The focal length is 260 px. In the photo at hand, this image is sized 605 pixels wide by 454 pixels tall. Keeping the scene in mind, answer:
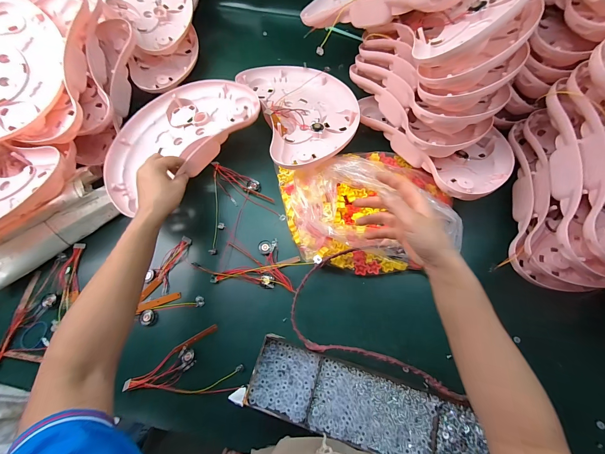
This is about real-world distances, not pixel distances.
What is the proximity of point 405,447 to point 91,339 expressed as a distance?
44.8cm

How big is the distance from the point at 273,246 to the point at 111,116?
0.437m

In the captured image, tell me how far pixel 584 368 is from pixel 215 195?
0.743 m

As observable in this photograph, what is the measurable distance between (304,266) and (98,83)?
0.591 meters

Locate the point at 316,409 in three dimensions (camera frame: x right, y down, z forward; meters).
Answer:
(0.021, 0.276, 0.393)

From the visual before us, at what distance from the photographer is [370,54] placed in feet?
1.932

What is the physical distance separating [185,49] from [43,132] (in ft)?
1.309

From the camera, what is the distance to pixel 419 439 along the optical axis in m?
0.382

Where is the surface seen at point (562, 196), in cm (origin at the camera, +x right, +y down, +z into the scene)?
(42.1, -5.0, 42.2)

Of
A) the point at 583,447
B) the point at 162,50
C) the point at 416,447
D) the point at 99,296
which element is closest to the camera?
the point at 99,296

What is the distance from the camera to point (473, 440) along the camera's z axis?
0.381 m

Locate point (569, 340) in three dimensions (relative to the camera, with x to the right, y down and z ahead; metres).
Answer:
(0.469, 0.199, 0.456)

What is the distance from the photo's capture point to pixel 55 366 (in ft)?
0.914

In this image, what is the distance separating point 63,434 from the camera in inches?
8.88

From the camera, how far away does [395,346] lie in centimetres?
45.9

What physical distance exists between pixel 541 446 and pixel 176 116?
0.784m

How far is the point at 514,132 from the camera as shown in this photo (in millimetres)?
536

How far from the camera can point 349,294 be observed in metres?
0.496

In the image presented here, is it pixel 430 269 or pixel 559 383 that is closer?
pixel 430 269

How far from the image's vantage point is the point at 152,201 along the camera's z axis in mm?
401

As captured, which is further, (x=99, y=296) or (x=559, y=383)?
(x=559, y=383)

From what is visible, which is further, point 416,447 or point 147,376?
point 147,376

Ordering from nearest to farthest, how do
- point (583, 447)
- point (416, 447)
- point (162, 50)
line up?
point (416, 447) < point (583, 447) < point (162, 50)
